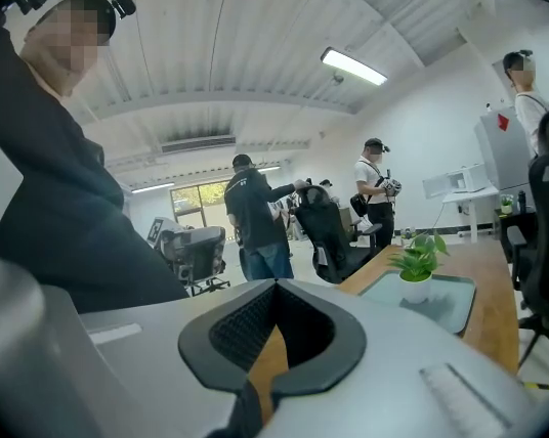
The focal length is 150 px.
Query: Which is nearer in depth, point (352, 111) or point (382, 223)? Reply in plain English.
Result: Looking at point (352, 111) and point (382, 223), the camera sits closer to point (382, 223).
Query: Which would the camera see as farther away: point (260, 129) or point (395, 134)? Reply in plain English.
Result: When point (260, 129) and point (395, 134) are compared by camera distance, the farther is point (260, 129).
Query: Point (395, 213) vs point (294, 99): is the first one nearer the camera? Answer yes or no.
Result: no
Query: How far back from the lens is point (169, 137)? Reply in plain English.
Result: The camera is separated from point (169, 137) by 233 cm.
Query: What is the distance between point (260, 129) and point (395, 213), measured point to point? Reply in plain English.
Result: The Euclidean distance from point (260, 129) to point (395, 213) measures 333 cm.
